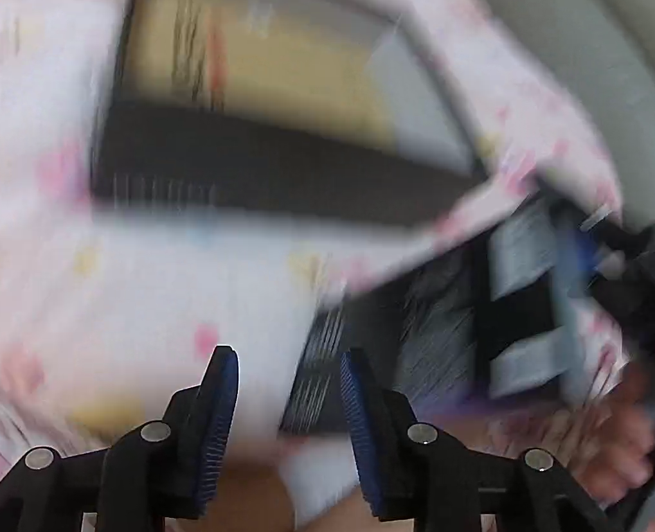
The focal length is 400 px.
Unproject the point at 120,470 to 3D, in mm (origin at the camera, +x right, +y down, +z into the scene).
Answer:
(-37, 38, 59)

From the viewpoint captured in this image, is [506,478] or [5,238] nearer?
[506,478]

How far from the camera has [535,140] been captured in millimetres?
479

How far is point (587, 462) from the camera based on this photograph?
16.1 centimetres

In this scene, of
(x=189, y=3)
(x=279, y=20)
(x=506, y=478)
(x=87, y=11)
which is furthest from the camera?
(x=279, y=20)

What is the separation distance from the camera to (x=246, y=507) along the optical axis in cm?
21.1

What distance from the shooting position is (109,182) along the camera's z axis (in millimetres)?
213

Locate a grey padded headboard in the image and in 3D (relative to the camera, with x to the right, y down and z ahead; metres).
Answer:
[579,32], at (0.596, -0.524, 0.652)

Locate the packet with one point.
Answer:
(483, 340)

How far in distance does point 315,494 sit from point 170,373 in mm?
131

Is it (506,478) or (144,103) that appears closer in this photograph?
(506,478)

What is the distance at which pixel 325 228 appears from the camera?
0.324 metres

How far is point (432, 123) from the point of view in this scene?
0.395 metres

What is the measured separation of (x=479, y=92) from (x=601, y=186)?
25.1cm

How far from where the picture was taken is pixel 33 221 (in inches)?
7.10

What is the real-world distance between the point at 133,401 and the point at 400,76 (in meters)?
0.437

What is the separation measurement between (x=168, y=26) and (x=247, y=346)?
10.97 inches

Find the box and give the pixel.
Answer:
[277,167]

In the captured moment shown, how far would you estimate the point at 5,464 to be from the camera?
5.39 inches

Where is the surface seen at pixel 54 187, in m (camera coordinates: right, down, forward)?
(-0.164, -0.048, 0.194)
